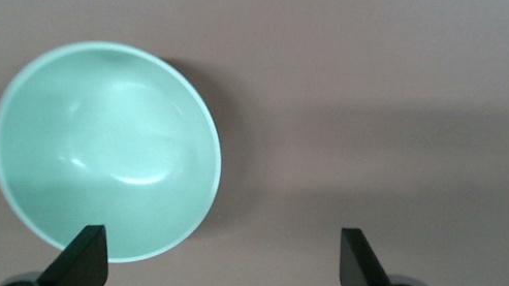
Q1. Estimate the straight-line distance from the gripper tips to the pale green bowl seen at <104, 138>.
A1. 15.6 centimeters

